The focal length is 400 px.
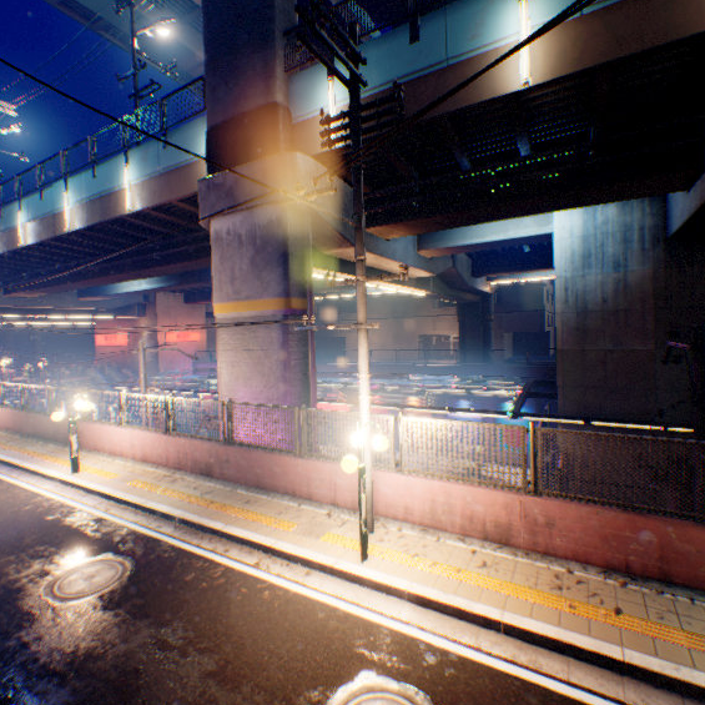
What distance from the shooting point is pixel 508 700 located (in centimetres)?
472

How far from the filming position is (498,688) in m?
4.88

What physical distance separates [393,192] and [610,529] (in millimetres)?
11455

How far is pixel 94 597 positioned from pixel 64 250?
895 inches

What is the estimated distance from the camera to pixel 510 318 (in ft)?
159

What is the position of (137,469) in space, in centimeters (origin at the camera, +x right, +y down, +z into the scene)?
(-664, 360, 1215)

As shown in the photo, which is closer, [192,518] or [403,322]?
[192,518]

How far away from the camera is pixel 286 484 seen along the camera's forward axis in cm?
995

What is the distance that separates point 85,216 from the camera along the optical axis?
17.9 metres

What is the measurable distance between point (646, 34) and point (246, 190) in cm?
997

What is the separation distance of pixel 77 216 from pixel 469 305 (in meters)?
32.1

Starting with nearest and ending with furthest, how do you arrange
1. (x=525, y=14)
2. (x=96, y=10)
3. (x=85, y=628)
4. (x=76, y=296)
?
(x=85, y=628) → (x=525, y=14) → (x=96, y=10) → (x=76, y=296)

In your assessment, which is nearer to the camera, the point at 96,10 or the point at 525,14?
the point at 525,14

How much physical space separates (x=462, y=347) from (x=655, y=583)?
34.5 meters

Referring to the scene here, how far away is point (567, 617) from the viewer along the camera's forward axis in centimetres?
573

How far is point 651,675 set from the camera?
489 centimetres

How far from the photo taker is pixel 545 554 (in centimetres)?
719

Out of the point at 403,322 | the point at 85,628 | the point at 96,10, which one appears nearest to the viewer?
the point at 85,628

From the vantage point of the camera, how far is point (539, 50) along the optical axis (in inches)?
344

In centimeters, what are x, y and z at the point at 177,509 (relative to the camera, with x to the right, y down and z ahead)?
(-412, 367, 930)

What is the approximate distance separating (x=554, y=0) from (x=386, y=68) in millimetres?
3923

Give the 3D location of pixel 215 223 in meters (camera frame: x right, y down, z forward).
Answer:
(-4.54, -4.24, 12.84)

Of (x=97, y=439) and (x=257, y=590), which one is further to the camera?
(x=97, y=439)
